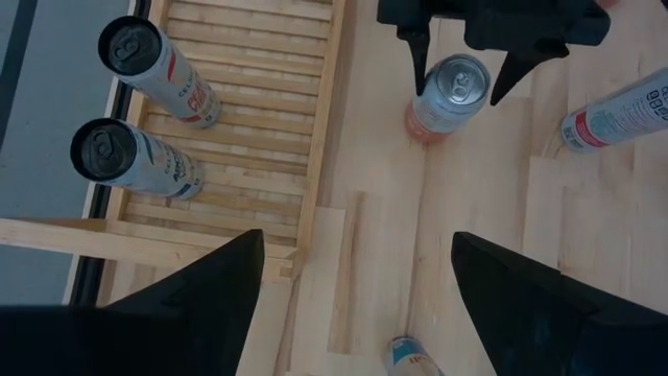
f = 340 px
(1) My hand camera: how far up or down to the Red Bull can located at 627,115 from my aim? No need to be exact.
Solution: Up by 1 cm.
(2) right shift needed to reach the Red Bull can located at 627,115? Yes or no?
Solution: Yes.
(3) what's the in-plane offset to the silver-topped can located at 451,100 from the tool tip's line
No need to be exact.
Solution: Right by 10 cm, up by 3 cm.
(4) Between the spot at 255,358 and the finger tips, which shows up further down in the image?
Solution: The spot at 255,358.
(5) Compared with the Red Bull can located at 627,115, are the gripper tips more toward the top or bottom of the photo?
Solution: Bottom.
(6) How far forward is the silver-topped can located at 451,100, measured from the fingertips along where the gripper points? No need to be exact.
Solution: Around 24 cm.
